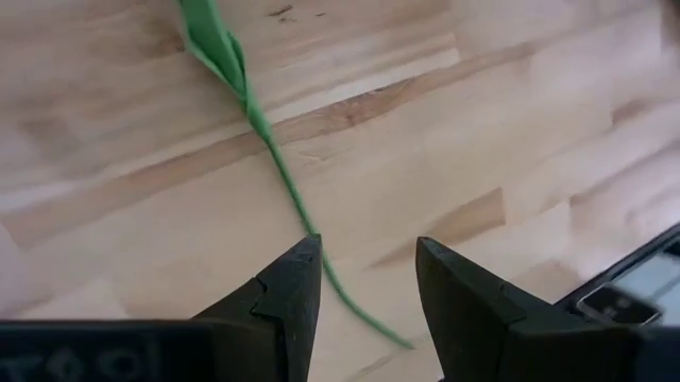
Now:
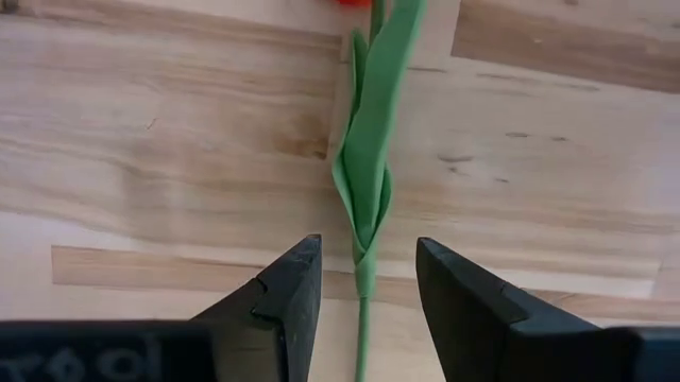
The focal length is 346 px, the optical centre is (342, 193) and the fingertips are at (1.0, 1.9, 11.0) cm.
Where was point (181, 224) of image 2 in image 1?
[100, 151]
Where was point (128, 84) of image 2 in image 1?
out of view
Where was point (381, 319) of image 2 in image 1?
[293, 156]
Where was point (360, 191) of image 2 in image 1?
[219, 56]
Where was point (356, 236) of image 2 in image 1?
[234, 90]
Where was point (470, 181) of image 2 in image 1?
[299, 24]
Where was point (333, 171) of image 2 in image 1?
[193, 51]
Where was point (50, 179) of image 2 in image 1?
out of view
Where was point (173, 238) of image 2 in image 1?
[101, 164]
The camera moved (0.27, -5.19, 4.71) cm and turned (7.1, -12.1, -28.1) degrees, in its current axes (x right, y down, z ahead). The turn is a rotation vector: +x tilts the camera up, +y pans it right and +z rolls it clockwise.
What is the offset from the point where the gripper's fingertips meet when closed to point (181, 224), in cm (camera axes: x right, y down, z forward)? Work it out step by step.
Same point in image 1: (100, 151)
Lens distortion: small
With the camera's turn undone = (100, 151) rotated by (-7.1, 12.1, 28.1) degrees = (229, 116)
Disparity in y = 116 - 224 = -108 px
Pixels from centre = 116 - 193 = -77 px
Depth = (focal length * move down - pixels from centre * move ahead) / disparity = (346 * (-5.19) - (-77) * 4.71) / (-108) = (-1795.74 - (-362.67)) / (-108) = -1433.07 / (-108) = 13.3 cm
Right of the camera = (x - centre x) * depth / focal length = (181 - 342) * 13.3 / 346 = -6.2 cm
Down from the camera = (y - centre y) * depth / focal length = (224 - 193) * 13.3 / 346 = 1.2 cm
From the fingertips = (right, down, depth) - fingertips = (-6.2, 1.2, 13.3) - (1.0, 1.9, 11.0) = (-7.2, -0.7, 2.3) cm
Would the fingertips close on that exact spot? no
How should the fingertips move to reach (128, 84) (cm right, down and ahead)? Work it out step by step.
Same point in image 1: out of view, so can't triangulate
Depth: about 11.6 cm
Right of the camera = (x - centre x) * depth / focal length = (128 - 342) * 11.6 / 346 = -7.2 cm
Down from the camera = (y - centre y) * depth / focal length = (84 - 193) * 11.6 / 346 = -3.7 cm
From the fingertips = (right, down, depth) - fingertips = (-7.2, -3.7, 11.6) - (1.0, 1.9, 11.0) = (-8.2, -5.6, 0.6) cm
Would the fingertips close on that exact spot? no
